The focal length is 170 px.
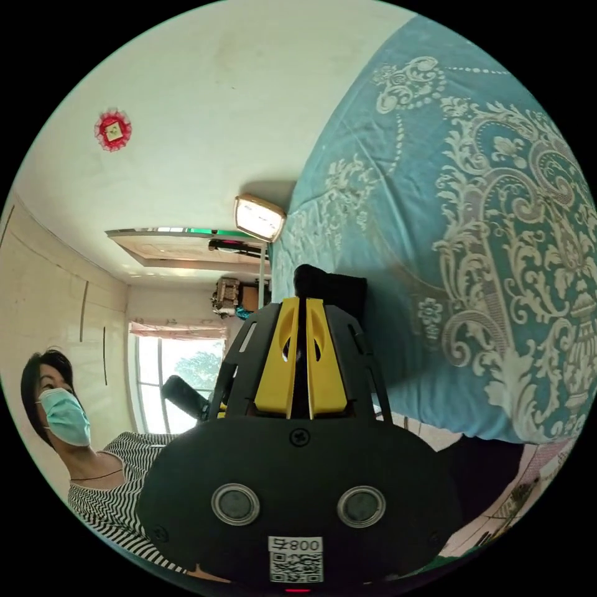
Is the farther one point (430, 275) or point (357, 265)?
point (357, 265)

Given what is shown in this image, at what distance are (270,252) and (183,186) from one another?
98.4 centimetres

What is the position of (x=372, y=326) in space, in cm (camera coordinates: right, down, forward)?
(17.6, 5.1, 38.2)

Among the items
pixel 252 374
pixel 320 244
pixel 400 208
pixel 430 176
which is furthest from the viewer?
pixel 320 244

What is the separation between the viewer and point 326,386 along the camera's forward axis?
0.216 feet

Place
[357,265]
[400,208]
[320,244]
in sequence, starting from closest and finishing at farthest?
[400,208] → [357,265] → [320,244]

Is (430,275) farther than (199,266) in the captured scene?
No

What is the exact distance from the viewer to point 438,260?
0.743ft

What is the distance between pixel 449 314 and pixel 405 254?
0.483 ft

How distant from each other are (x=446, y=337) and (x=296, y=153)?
112.9 centimetres

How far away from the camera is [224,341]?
360.7 centimetres

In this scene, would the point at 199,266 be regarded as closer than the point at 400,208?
No

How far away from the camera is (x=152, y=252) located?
198.2 cm

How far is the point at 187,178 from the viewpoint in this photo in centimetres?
89.9

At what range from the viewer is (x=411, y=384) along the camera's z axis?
0.260 metres

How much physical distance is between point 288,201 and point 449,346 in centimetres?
138.6

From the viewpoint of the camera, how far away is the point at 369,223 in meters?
0.404

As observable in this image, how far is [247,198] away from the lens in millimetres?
1149

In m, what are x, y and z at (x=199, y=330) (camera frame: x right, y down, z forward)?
(-2.158, 0.579, 3.430)

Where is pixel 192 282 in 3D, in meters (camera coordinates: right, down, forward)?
(-2.196, -0.460, 3.221)

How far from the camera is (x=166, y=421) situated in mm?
3015

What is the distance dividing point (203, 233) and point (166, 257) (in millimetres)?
1189

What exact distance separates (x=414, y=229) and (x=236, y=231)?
1826 mm
